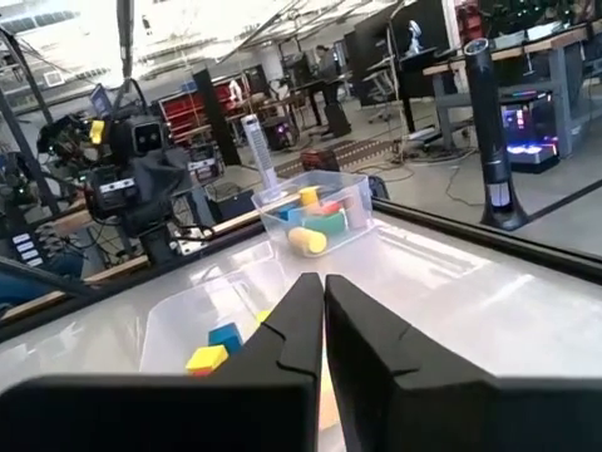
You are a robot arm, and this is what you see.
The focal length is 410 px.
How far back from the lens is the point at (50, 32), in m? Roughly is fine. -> I'd say 3.78 meters.
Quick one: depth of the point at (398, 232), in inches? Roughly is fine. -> The depth is 23 inches.
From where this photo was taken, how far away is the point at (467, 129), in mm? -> It's 4174 millimeters away.
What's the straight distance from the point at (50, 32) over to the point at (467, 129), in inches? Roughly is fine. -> The distance is about 165 inches.
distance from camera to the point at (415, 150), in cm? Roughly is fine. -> 444 centimeters, roughly.
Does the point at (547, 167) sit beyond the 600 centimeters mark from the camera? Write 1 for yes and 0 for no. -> 0
